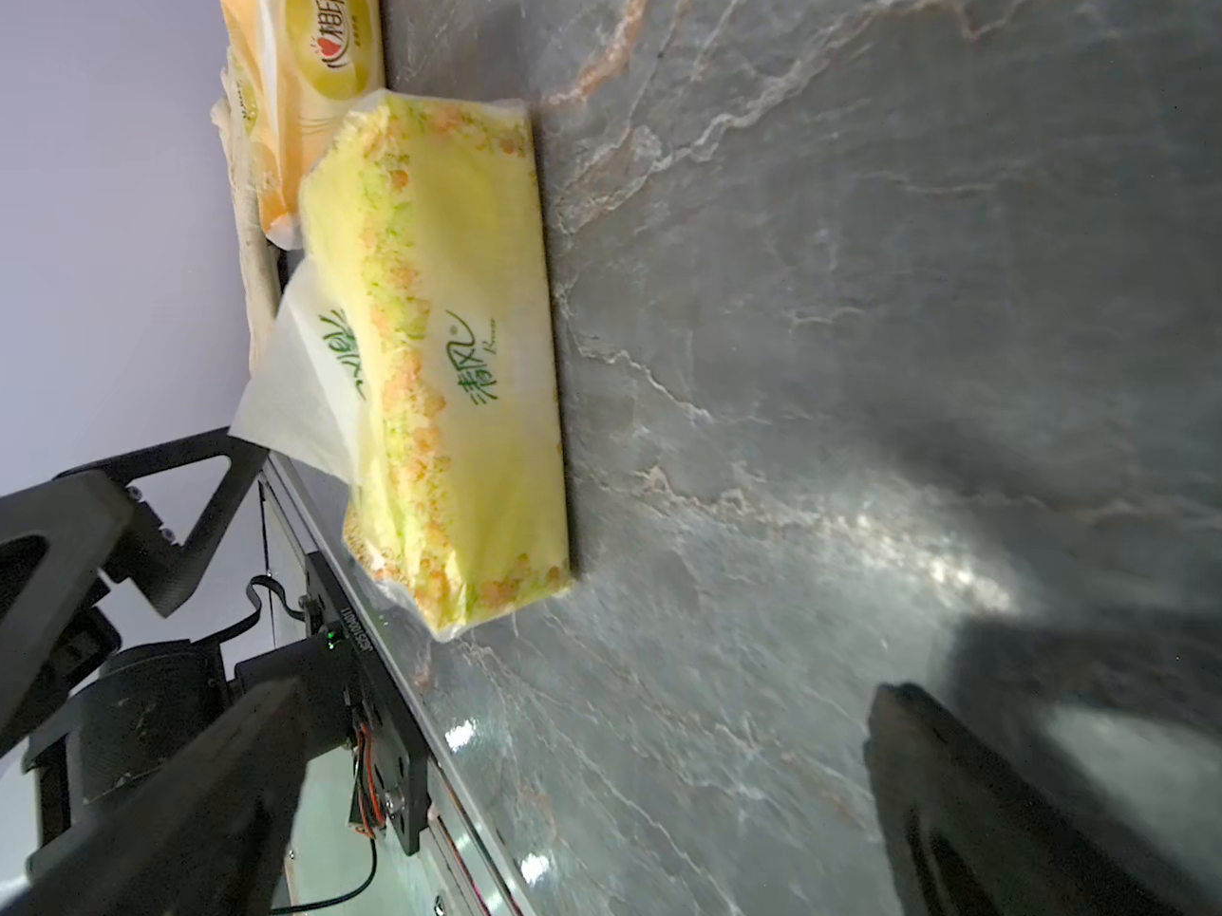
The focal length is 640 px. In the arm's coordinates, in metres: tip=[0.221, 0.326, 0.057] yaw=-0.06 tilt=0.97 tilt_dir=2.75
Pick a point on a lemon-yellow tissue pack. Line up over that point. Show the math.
Lemon-yellow tissue pack: pixel (420, 206)
Where the gripper would land: (780, 620)
Gap right in the picture ≈ -0.084 m
Gap up in the picture ≈ 0.073 m
Picture right, in the arm's axes = (cos(yaw), sin(yaw)) = (cos(-0.06), sin(-0.06)) = (0.998, -0.060)
Picture up, in the arm's axes = (-sin(yaw), cos(yaw)) = (0.060, 0.998)
Move = gap right * picture right + gap up * picture up = -0.084 * (0.998, -0.060) + 0.073 * (0.060, 0.998) = (-0.079, 0.078) m
New position = tip + move = (0.221, 0.326) + (-0.079, 0.078) = (0.142, 0.404) m
Length of the move = sqrt((-0.079)^2 + 0.078^2) = 0.111 m
Lined up before moving (within 0.02 m)? 0.111 >= 0.02, so no
